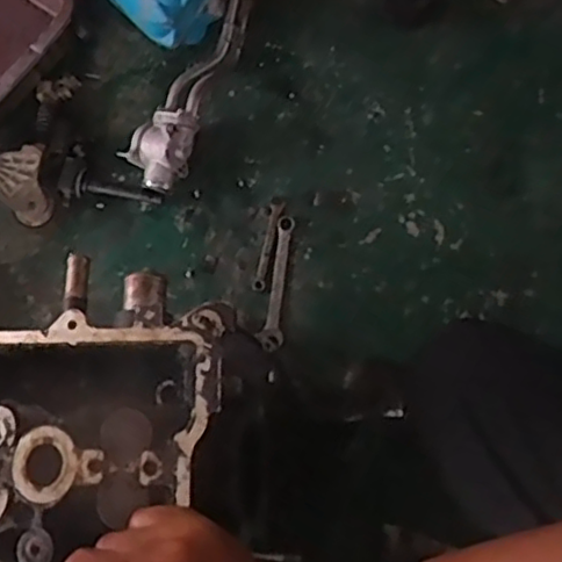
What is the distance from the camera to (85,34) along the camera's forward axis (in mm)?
1040

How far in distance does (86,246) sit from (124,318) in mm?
494

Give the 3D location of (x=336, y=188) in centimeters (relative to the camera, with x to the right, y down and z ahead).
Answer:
(7.4, -12.9, 102.3)

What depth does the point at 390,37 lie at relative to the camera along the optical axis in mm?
1091

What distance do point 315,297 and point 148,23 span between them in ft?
1.428

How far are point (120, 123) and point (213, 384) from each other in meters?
0.708

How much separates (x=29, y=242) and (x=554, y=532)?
785 millimetres

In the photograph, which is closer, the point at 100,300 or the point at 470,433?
the point at 470,433

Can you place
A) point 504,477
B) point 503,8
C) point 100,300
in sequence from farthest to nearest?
1. point 503,8
2. point 100,300
3. point 504,477

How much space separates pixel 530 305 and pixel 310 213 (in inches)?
12.05

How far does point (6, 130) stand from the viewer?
96.9 cm

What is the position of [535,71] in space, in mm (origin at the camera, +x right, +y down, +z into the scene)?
(374, -312, 1108)

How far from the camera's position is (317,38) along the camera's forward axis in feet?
3.501

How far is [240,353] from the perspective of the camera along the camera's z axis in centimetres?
92.9

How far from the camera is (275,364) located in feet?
3.092

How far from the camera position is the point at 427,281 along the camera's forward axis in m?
1.016

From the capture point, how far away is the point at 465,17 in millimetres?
1086

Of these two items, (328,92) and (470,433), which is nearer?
(470,433)

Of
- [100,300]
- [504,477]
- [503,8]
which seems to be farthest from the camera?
[503,8]

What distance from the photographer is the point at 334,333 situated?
996 millimetres

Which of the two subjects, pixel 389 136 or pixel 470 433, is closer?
pixel 470 433

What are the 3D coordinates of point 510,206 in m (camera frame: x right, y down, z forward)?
(0.314, -0.109, 1.068)

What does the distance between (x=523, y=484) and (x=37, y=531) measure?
0.303 meters
